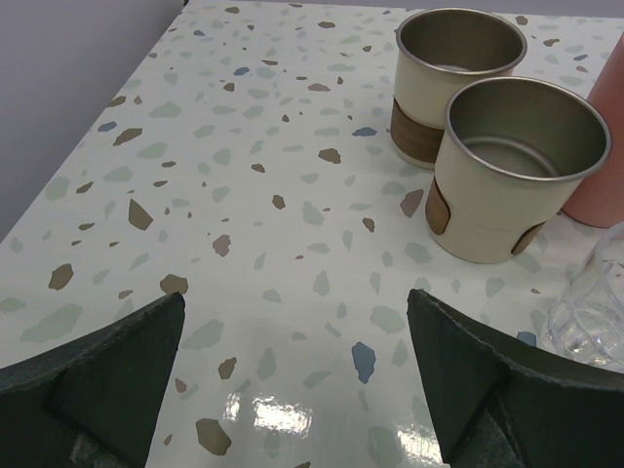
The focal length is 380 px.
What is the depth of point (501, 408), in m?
0.08
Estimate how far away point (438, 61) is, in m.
0.28
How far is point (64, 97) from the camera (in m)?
0.33
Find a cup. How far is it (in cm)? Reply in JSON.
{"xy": [523, 140], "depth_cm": 22.9}
